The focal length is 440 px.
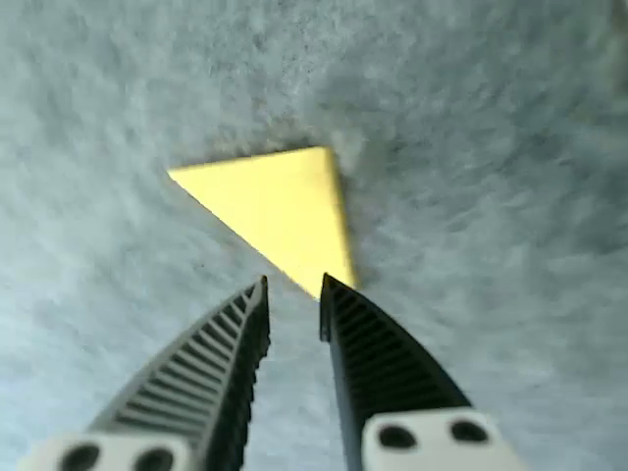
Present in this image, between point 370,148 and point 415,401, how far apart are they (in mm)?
99

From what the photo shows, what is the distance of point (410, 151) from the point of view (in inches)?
6.10

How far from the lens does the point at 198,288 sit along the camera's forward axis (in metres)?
0.202

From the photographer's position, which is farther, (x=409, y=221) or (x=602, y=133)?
(x=409, y=221)

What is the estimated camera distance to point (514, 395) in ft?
0.517

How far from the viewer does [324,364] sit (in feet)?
0.606

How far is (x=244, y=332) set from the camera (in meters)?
0.103

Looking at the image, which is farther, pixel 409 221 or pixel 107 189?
pixel 107 189

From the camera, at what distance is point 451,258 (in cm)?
15.6

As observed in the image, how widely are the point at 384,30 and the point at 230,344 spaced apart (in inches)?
4.57

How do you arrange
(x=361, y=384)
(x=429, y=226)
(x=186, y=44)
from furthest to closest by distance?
(x=186, y=44), (x=429, y=226), (x=361, y=384)

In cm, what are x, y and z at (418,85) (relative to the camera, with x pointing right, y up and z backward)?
(3.6, 5.1, -15.0)

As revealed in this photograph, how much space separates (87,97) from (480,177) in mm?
175

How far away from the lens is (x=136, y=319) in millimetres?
220

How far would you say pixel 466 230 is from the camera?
153 millimetres

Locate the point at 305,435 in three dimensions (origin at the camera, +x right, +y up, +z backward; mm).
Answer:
(-3, -87, -196)

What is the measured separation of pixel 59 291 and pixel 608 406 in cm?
25.3

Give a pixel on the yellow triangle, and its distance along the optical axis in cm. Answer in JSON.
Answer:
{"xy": [280, 210], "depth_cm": 17.5}
